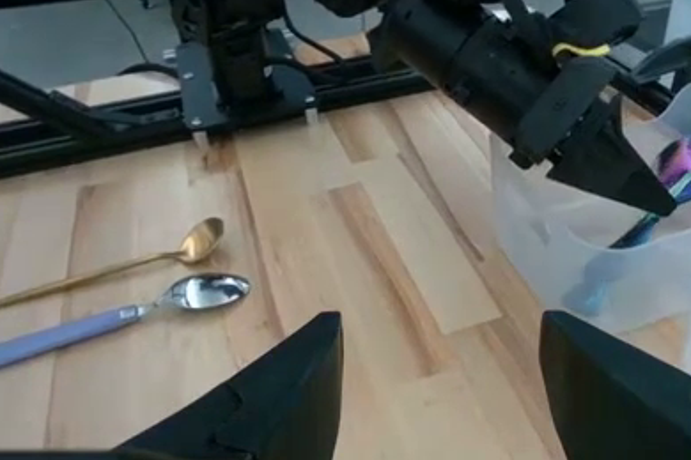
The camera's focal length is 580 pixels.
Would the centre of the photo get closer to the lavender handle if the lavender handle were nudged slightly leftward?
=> no
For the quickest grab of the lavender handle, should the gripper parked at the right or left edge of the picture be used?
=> left
